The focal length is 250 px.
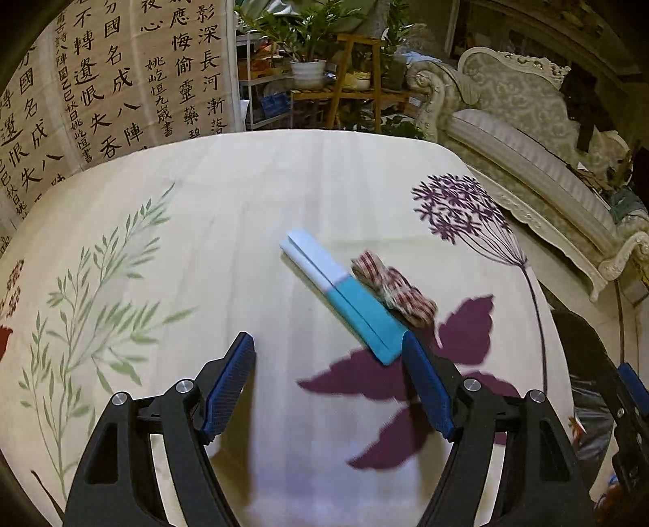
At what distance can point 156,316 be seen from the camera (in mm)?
123

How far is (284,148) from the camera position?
23.9 centimetres

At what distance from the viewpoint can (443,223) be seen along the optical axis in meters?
0.181

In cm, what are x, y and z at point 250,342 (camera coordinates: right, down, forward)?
(-3.7, 3.4, 11.3)

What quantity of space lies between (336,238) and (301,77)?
103.0cm

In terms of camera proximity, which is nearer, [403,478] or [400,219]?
[403,478]

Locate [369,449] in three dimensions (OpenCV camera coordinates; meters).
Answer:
(0.019, 0.081, 0.092)

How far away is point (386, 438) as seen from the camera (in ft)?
0.311

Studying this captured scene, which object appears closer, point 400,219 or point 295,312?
point 295,312

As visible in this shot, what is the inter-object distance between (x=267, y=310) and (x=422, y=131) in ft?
5.042

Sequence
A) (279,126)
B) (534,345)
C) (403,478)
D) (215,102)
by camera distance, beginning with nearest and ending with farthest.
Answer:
1. (403,478)
2. (534,345)
3. (215,102)
4. (279,126)

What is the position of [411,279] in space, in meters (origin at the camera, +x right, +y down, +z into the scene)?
(0.052, 0.005, 0.149)

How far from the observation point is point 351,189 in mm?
200

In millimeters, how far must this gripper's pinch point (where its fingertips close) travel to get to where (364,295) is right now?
30

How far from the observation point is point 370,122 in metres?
1.061

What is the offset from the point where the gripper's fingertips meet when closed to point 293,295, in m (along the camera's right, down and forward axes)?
(-0.019, -0.022, 0.009)

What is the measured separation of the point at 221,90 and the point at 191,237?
2.812 feet

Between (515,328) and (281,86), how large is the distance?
138.8 centimetres

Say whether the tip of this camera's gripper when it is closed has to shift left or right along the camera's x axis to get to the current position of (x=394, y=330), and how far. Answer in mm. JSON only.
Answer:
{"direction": "right", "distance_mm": 35}

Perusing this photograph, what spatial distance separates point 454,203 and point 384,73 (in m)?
1.083

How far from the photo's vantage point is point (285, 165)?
220 millimetres

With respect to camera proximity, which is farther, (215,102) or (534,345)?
(215,102)

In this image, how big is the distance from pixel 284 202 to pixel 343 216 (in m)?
0.047

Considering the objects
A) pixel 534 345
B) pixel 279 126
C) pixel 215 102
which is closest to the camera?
pixel 534 345

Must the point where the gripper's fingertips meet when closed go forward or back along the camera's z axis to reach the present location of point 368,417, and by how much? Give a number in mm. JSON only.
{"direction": "back", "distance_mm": 29}

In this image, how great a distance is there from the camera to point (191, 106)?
0.628m

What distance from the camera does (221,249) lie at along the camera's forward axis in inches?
6.13
